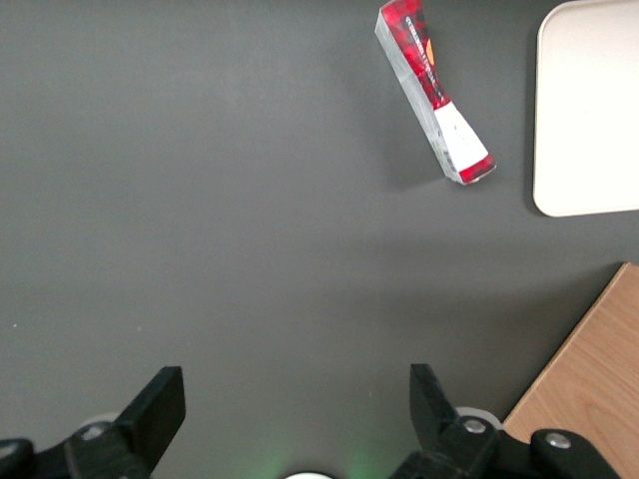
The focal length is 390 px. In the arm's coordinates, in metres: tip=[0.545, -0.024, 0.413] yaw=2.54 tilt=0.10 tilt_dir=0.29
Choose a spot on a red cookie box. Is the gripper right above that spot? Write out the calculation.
Red cookie box: pixel (434, 92)
Where the gripper would land: (329, 213)
Gap right in the image ≈ 0.116 m
Gap up in the image ≈ 0.149 m
Image right, in the arm's axes = (cos(yaw), sin(yaw)) = (cos(2.54), sin(2.54)) = (-0.824, 0.566)
Image up, in the arm's axes = (-sin(yaw), cos(yaw)) = (-0.566, -0.824)
Move = gap right · image right + gap up · image up = 0.116 · (-0.824, 0.566) + 0.149 · (-0.566, -0.824) = (-0.180, -0.057) m
New position = tip + move = (0.545, -0.024) + (-0.180, -0.057) = (0.365, -0.081) m
Distance to move = √((-0.180)² + (-0.057)²) = 0.189 m
Lined up (within 0.02 m)? 0.189 ≥ 0.02, so no
